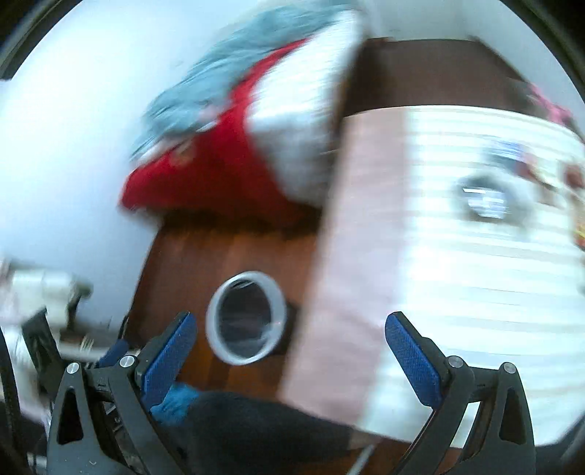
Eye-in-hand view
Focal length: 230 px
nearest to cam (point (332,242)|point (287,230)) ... Point (332,242).
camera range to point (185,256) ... 131 cm.
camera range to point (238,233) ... 112 cm.
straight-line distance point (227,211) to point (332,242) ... 73 cm.
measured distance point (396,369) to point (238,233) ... 101 cm.
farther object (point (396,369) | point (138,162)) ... Point (138,162).
